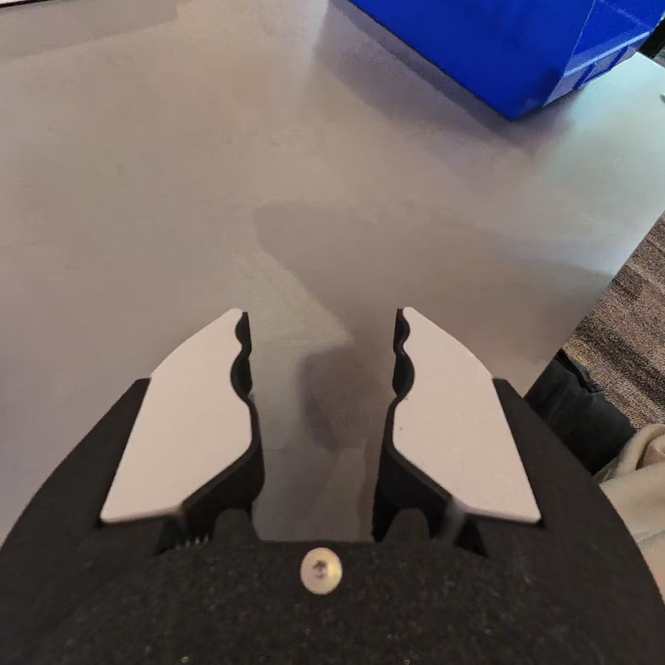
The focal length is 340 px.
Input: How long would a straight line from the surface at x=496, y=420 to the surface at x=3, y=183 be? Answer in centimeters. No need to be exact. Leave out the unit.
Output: 29
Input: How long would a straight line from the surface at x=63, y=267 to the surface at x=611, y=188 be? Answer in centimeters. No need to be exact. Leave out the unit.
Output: 43
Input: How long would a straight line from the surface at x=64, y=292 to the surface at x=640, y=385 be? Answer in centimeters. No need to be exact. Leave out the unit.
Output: 153
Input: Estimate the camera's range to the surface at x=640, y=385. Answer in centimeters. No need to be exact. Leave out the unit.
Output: 115
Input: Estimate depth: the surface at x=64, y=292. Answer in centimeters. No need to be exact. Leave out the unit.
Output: 18
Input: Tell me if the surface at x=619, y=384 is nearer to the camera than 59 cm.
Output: No.
